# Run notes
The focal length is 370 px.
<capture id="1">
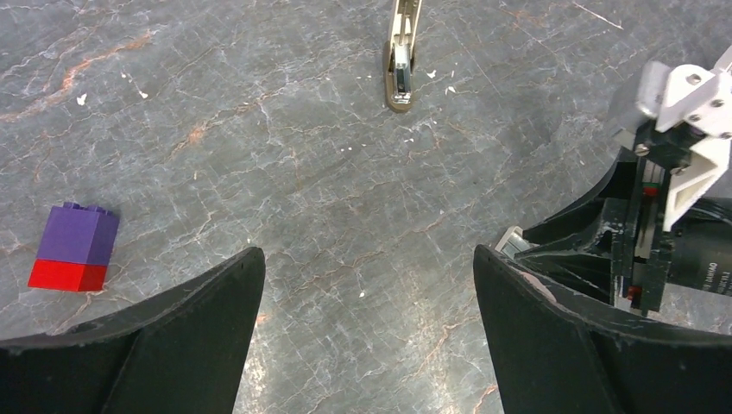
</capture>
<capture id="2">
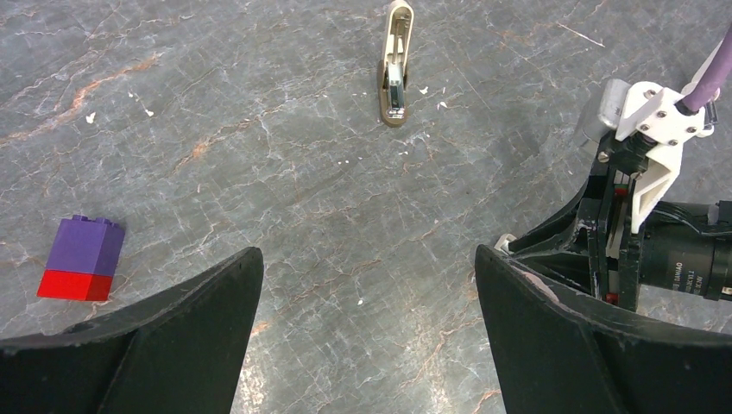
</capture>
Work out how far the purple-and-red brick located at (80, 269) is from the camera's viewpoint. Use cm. 26.8
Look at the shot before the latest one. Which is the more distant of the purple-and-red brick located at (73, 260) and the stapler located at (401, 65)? stapler
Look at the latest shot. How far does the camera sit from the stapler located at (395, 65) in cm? 36.5
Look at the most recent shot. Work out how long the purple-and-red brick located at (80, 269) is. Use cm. 5.9
